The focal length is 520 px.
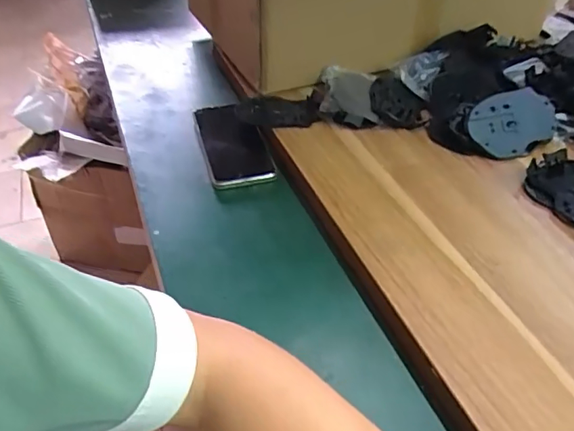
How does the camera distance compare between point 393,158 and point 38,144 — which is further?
point 38,144

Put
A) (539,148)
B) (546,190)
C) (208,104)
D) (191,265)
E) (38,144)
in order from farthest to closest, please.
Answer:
(38,144) → (208,104) → (539,148) → (546,190) → (191,265)

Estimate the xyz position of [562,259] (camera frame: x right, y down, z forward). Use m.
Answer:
(0.259, 0.041, 0.505)

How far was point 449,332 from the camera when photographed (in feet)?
1.43

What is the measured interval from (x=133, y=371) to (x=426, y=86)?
57.5cm

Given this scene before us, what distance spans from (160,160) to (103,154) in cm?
55.6

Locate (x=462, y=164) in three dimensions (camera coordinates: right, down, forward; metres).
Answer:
(0.201, -0.059, 0.609)

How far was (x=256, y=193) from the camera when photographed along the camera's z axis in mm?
599

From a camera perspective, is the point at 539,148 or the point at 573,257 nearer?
the point at 573,257

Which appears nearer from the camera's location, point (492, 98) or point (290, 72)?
point (492, 98)

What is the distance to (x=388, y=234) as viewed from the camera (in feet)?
1.68

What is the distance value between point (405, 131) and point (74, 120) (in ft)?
2.88

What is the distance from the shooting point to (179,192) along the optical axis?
0.57 meters

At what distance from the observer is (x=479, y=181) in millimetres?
591

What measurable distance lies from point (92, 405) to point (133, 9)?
952 millimetres

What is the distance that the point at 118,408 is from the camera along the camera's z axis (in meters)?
0.27

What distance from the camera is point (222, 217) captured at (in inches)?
22.00

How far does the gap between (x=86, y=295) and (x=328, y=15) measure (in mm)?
686

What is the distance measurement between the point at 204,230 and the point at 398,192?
0.678 feet

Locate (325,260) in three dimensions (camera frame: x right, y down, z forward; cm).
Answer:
(3.9, 4.5, 52.3)

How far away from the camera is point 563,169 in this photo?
57.9 cm

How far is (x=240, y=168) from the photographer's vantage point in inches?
23.78

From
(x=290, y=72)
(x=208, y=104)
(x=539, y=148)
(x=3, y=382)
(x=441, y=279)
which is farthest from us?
(x=290, y=72)
